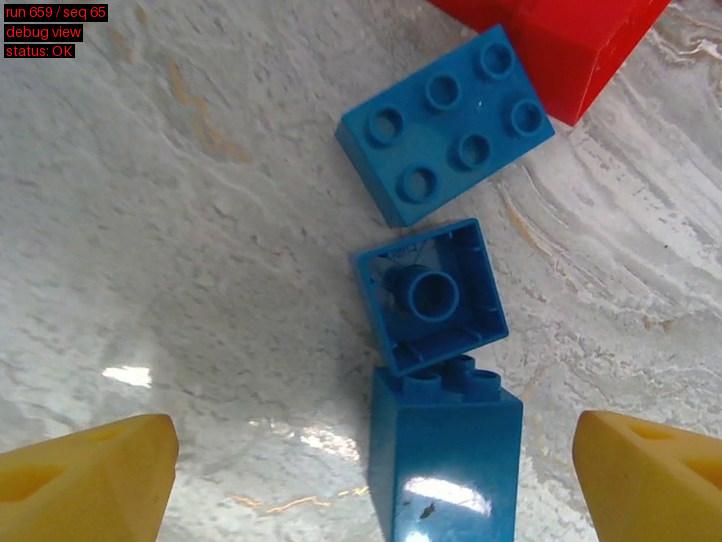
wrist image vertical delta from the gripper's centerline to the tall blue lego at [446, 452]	down: 1.2 cm
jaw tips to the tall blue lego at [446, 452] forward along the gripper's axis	0.7 cm
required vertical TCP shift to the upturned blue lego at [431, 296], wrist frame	up: 1.6 cm
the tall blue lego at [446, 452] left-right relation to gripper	right
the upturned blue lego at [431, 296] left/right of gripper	right
